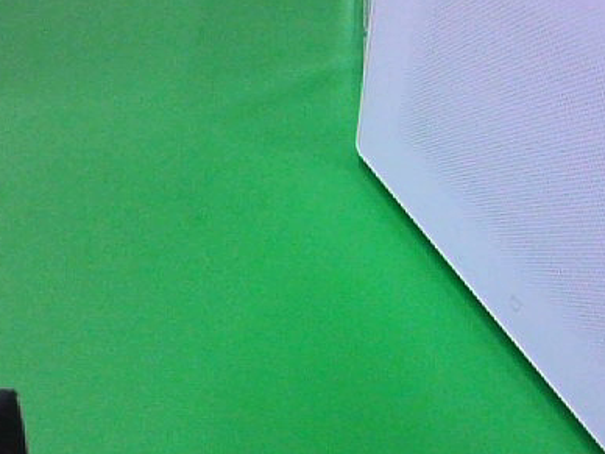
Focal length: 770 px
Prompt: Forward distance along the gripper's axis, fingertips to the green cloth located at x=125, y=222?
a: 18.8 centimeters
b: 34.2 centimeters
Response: b

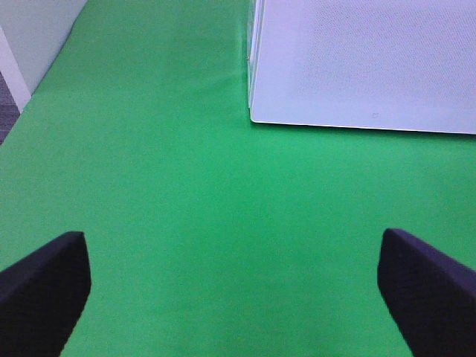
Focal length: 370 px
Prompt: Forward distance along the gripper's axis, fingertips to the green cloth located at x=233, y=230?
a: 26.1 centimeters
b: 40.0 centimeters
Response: a

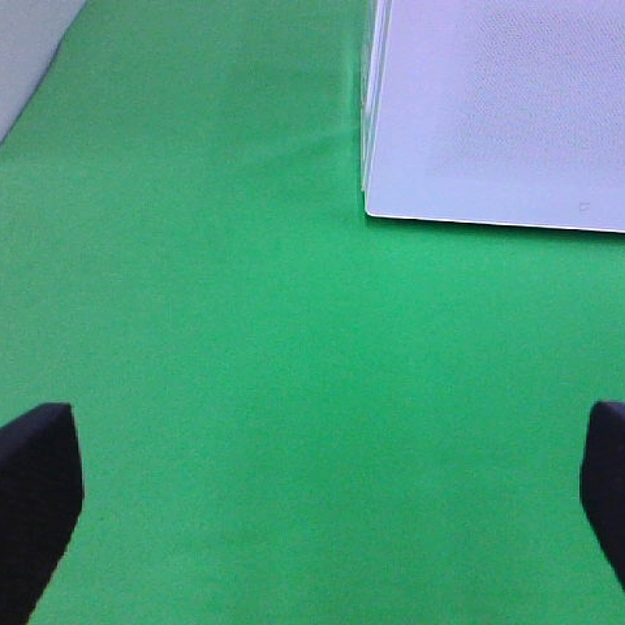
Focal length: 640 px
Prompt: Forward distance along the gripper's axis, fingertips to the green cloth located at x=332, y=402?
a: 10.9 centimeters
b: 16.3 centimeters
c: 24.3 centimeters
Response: c

